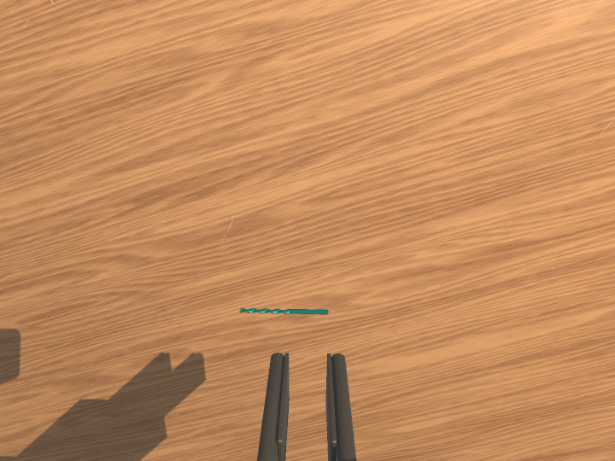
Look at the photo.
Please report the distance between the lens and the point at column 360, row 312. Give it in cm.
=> 26.9
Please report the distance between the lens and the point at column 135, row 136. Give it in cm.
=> 22.0
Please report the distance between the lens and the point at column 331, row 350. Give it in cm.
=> 28.1
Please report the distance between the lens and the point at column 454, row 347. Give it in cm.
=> 28.1
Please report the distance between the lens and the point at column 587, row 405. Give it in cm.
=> 30.5
